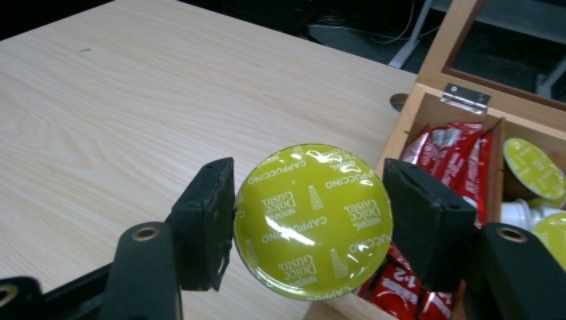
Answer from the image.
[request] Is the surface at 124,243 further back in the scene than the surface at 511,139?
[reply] Nope
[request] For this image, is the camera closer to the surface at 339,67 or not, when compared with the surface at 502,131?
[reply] Nope
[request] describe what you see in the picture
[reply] a gripper holds a yellow-green cappuccino capsule over a light wood table, next to an open wooden box with red packets and more capsules.
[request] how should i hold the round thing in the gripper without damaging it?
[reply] grip it gently by the sides and avoid pressing on the foil lid.
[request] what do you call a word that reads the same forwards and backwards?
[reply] a palindrome
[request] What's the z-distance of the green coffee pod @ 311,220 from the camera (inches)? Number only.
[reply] 3.2
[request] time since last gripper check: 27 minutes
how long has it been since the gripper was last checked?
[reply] 27 minutes
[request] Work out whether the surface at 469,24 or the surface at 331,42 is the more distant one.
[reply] surface at 331,42
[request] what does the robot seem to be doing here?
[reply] it seems to be moving a coffee capsule into or out of a wooden box.
